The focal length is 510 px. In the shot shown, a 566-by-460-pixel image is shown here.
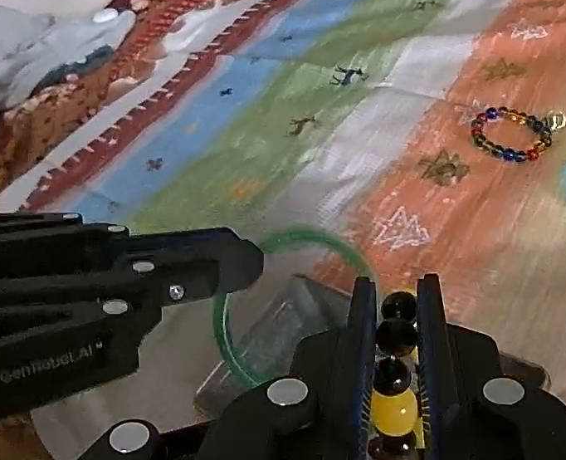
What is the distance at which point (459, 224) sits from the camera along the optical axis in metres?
0.33

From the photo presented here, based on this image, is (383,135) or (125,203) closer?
(383,135)

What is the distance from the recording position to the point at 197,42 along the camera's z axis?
66.3cm

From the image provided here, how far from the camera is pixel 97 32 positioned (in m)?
0.75

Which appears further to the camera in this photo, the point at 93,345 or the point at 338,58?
the point at 338,58

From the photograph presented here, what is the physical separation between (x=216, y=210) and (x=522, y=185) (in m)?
0.24

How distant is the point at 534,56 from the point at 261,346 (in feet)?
1.18

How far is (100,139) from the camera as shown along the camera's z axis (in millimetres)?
567

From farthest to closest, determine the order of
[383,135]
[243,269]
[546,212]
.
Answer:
1. [383,135]
2. [546,212]
3. [243,269]

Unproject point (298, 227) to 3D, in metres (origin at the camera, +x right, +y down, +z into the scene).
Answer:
(0.011, -0.002, 0.375)

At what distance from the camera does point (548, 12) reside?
449mm

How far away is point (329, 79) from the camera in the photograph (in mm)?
491

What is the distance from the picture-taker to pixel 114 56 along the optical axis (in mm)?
712

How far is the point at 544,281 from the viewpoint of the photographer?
27.8 centimetres

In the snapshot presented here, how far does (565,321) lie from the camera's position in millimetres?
257

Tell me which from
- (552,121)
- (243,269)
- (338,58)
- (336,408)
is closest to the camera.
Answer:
(336,408)

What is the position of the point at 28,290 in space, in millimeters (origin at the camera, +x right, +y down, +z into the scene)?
(-70, 17, 126)

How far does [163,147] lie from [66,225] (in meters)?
0.34

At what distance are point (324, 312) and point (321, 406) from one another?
18.4cm

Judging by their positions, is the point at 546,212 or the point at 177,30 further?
the point at 177,30

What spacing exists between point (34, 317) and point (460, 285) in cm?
24.9

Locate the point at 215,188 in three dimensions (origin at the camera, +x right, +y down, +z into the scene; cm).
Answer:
(-5.9, -3.4, 43.7)

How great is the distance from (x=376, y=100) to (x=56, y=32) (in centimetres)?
62.6
